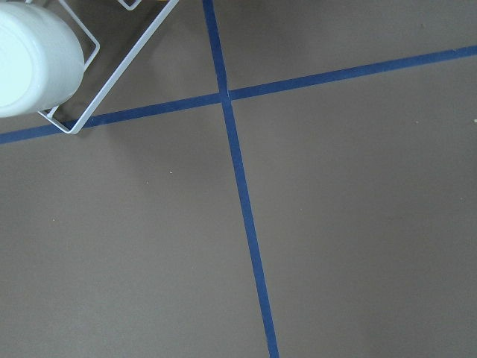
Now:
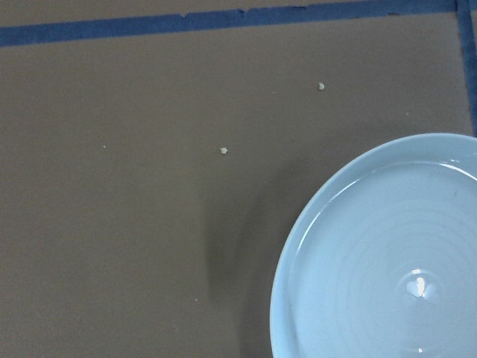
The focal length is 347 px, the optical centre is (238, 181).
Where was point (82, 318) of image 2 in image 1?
[404, 209]
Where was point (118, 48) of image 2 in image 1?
[421, 69]
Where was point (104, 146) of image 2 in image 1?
[414, 122]
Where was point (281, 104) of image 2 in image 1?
out of view
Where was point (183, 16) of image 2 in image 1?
[453, 49]
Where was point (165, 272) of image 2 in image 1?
[444, 186]
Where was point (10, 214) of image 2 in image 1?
[370, 158]
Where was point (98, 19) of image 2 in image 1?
[410, 55]
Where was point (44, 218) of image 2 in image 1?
[385, 160]
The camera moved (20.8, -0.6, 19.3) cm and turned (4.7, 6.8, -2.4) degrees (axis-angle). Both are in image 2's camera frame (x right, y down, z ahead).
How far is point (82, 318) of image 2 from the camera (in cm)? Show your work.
Match in image 1: (404, 209)
Lens distortion: small
With the camera's turn undone = (404, 209) rotated by (-4.7, -6.8, 2.4) degrees = (356, 242)
Disparity in x = 356 - 82 = 274 px
Pixels from centre = 356 - 238 = 118 px
Depth = (focal length · move right - pixels from centre · move ahead) / disparity = (347 · 20.8 - 118 · 19.3) / 274 = (7217.6 - 2277.4) / 274 = 4940.2 / 274 = 18.0 cm
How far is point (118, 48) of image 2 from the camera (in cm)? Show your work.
Match in image 1: (421, 69)
Lens distortion: small
With the camera's turn undone = (421, 69) rotated by (-4.7, -6.8, 2.4) degrees = (372, 111)
Disparity in x = 372 - 118 = 254 px
Pixels from centre = 372 - 238 = 134 px
Depth = (focal length · move right - pixels from centre · move ahead) / disparity = (347 · 20.8 - 134 · 19.3) / 254 = (7217.6 - 2586.2) / 254 = 4631.4 / 254 = 18.2 cm
